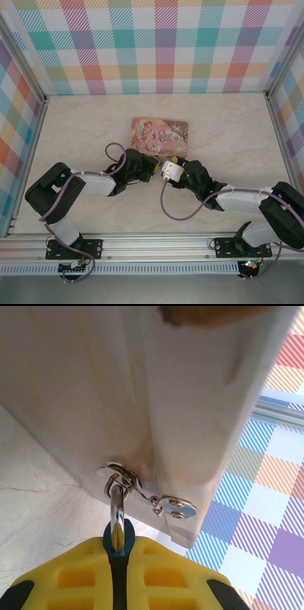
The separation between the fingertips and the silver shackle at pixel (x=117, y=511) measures 1.9 centimetres.
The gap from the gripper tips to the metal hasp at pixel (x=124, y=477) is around 2.9 centimetres.
